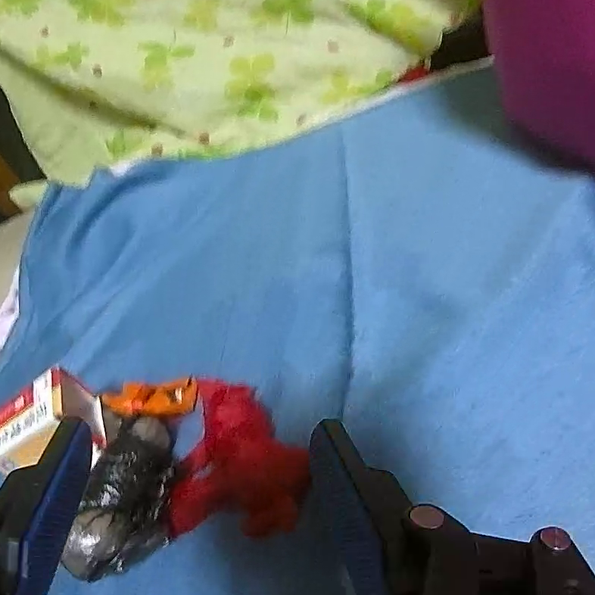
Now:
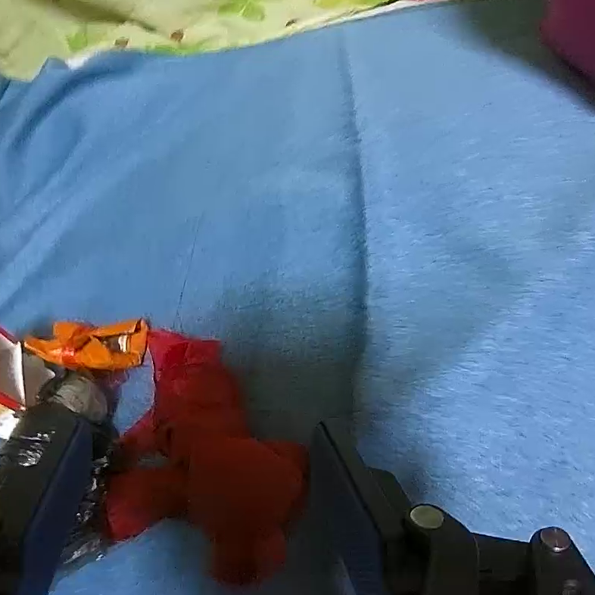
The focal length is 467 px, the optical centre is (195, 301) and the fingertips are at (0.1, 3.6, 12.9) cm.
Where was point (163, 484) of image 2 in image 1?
[210, 486]
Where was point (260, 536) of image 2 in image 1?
[278, 524]
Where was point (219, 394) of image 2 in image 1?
[251, 420]
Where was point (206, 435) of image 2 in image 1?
[239, 441]
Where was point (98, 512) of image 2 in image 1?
[165, 510]
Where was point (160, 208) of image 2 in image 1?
[201, 294]
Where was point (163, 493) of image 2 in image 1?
[209, 493]
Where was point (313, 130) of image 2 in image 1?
[317, 220]
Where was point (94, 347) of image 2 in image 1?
[157, 397]
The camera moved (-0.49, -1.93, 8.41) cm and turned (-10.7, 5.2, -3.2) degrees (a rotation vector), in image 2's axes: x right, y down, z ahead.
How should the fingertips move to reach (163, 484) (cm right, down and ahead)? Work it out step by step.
In image 1: (210, 486)
Lens distortion: small
With the camera's turn undone = (210, 486) rotated by (10.7, -5.2, 3.2) degrees = (160, 391)
Parallax in y = 391 − 484 = -93 px
Pixels from centre = 391 − 301 = 90 px
Depth = (focal length × move down − pixels from centre × move ahead) / parallax = (467 × (-1.93) − 90 × 8.41) / (-93) = (-901.31 − 756.9) / (-93) = -1658.21 / (-93) = 17.8 cm
Right of the camera ≈ -1.3 cm
Down from the camera ≈ 7.4 cm
From the fingertips = (right, down, depth) − fingertips = (-1.3, 7.4, 17.8) − (0.1, 3.6, 12.9) = (-1.4, 3.8, 4.9) cm
Between the fingers? no
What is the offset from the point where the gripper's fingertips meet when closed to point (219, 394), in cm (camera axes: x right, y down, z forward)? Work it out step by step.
In image 1: (251, 420)
Lens distortion: small
With the camera's turn undone = (251, 420) rotated by (10.7, -5.2, 3.2) degrees = (203, 332)
Parallax in y = 332 − 394 = -62 px
Pixels from centre = 332 − 301 = 31 px
Depth = (focal length × move down − pixels from centre × move ahead) / parallax = (467 × (-1.93) − 31 × 8.41) / (-62) = (-901.31 − 260.71) / (-62) = -1162.02 / (-62) = 18.7 cm
Right of the camera = (x − centre x) × depth / focal length = (219 − 195) × 18.7 / 467 = 1.0 cm
Down from the camera = (y − centre y) × depth / focal length = (394 − 301) × 18.7 / 467 = 3.7 cm
From the fingertips = (right, down, depth) − fingertips = (1.0, 3.7, 18.7) − (0.1, 3.6, 12.9) = (0.9, 0.1, 5.8) cm
Between the fingers? no
